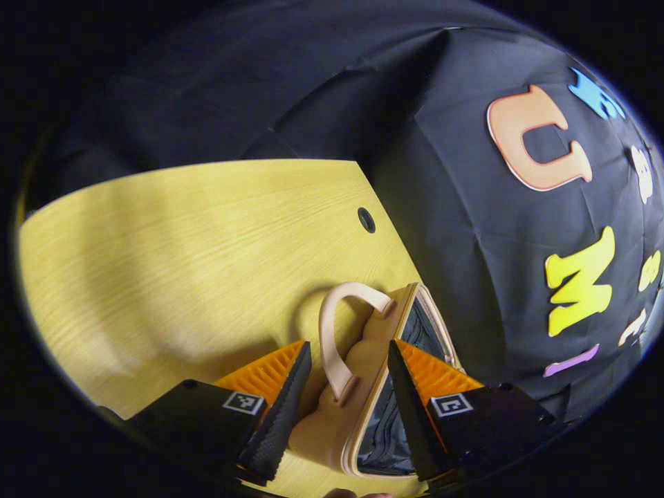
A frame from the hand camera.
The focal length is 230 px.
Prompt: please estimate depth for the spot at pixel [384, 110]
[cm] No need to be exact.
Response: Approximately 36 centimeters.

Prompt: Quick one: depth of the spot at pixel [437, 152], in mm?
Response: Approximately 364 millimeters.

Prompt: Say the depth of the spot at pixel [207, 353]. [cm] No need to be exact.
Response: Approximately 11 centimeters.

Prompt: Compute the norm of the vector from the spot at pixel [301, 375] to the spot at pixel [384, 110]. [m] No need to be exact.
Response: Approximately 0.50 meters.

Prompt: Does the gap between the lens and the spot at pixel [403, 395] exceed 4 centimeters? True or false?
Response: True.

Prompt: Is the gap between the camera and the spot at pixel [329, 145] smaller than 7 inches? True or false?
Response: False.

